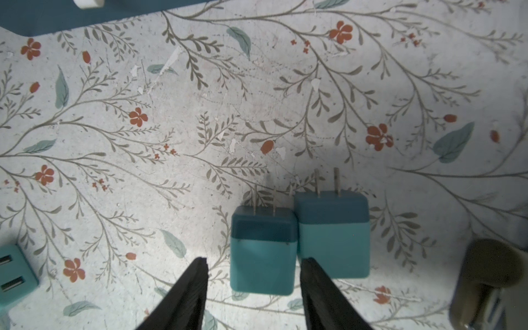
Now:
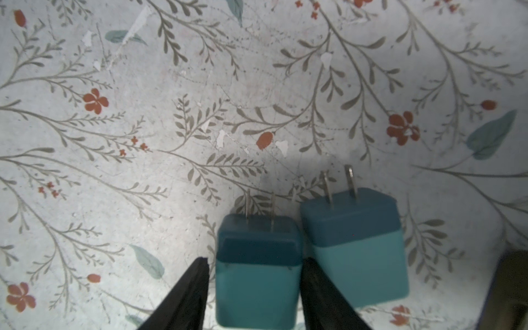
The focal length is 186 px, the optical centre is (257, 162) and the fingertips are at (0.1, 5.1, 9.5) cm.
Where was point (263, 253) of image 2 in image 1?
[266, 232]
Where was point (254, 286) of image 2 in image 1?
[260, 258]
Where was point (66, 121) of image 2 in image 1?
[116, 132]
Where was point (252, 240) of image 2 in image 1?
[257, 221]
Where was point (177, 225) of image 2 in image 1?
[197, 214]
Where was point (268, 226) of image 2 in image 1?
[271, 213]
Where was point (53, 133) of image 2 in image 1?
[105, 141]
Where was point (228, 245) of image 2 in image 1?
[240, 226]
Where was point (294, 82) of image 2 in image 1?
[290, 101]
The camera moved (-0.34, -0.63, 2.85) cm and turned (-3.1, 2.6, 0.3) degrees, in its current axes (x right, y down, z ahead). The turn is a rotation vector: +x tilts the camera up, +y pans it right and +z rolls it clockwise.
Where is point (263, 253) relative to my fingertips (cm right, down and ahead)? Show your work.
In image 1: (266, 232)
Lens distortion: small
With the camera's turn undone = (266, 232) rotated by (3.1, -2.6, -0.3) degrees = (258, 221)
Shift in y = 221 − 253 = -32 px
Pixels from centre = 221 − 162 = 59 px
Depth = (focal length × move down − pixels from centre × move ahead) ÷ shift = (186 × (-0.63) − 59 × 2.85) ÷ (-32) = (-117.18 − 168.15) ÷ (-32) = -285.33 ÷ (-32) = 8.9 cm
Right of the camera ≈ 0.3 cm
Down from the camera ≈ 4.1 cm
Offset = (right, down, depth) − fingertips = (0.3, 4.1, 8.9) − (0.1, 5.1, 9.5) = (0.2, -1.0, -0.6) cm
Between the fingers? maybe
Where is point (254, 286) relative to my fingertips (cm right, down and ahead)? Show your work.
In image 1: (260, 258)
Lens distortion: small
With the camera's turn undone = (260, 258) rotated by (3.1, -2.6, -0.3) degrees = (252, 246)
Shift in y = 246 − 286 = -40 px
Pixels from centre = 246 − 162 = 84 px
Depth = (focal length × move down − pixels from centre × move ahead) ÷ shift = (186 × (-0.63) − 84 × 2.85) ÷ (-40) = (-117.18 − 239.4) ÷ (-40) = -356.58 ÷ (-40) = 8.9 cm
Right of the camera ≈ -0.1 cm
Down from the camera ≈ 5.6 cm
Offset = (right, down, depth) − fingertips = (-0.1, 5.6, 8.9) − (0.1, 5.1, 9.5) = (-0.2, 0.5, -0.6) cm
Between the fingers? yes
